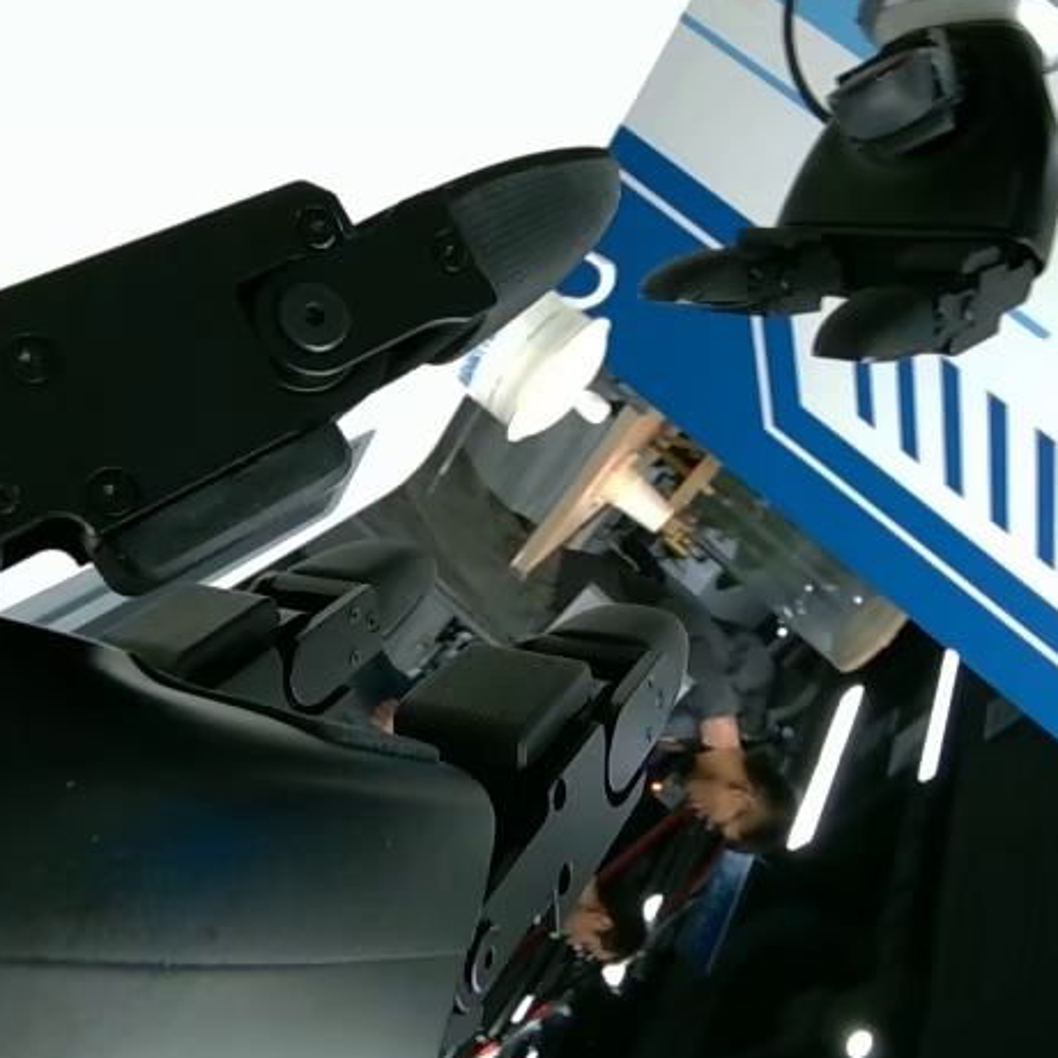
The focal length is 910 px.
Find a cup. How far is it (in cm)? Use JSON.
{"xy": [560, 366], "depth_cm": 53.7}
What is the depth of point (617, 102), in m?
0.647
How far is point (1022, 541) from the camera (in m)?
1.068
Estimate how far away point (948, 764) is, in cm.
445.4
